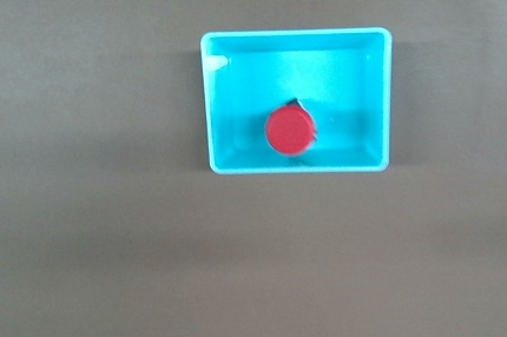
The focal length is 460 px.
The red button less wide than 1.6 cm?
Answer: Nope.
